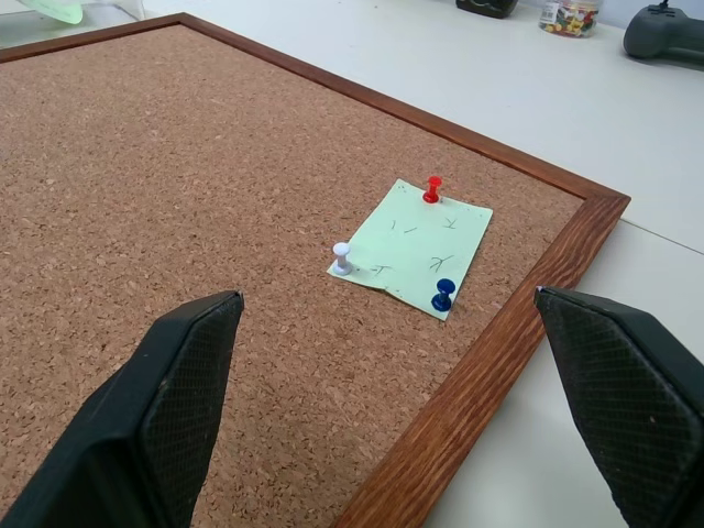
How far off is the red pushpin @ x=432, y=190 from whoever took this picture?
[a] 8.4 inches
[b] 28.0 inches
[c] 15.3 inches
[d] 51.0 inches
[a] 8.4 inches
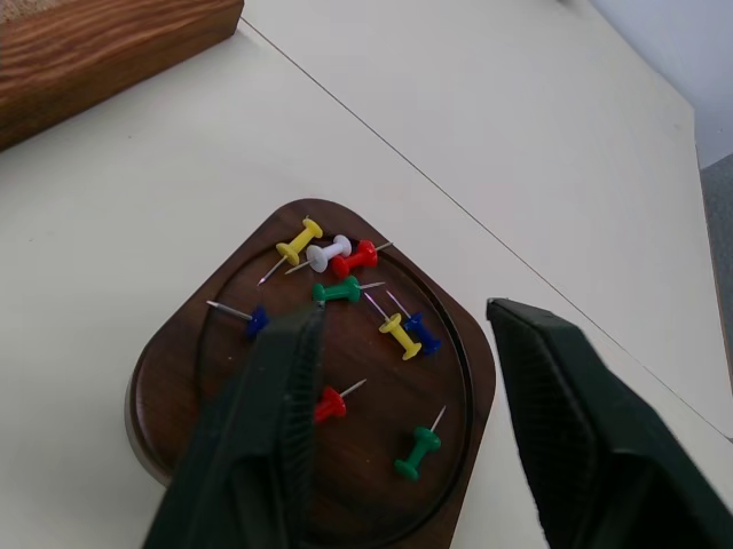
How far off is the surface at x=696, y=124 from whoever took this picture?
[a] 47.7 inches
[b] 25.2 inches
[b] 25.2 inches
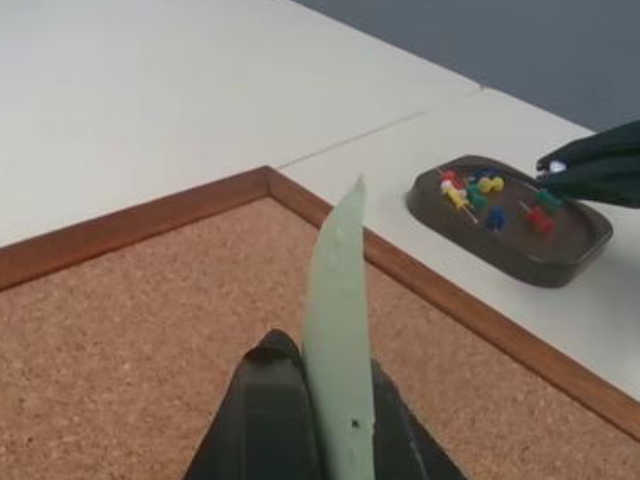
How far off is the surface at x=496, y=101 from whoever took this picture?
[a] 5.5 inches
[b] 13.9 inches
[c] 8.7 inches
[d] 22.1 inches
[d] 22.1 inches
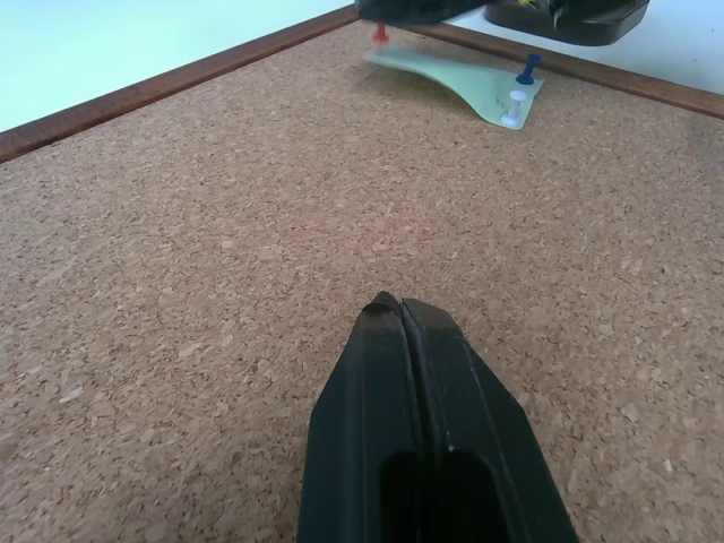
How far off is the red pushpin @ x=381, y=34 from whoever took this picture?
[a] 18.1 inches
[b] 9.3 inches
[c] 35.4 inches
[b] 9.3 inches
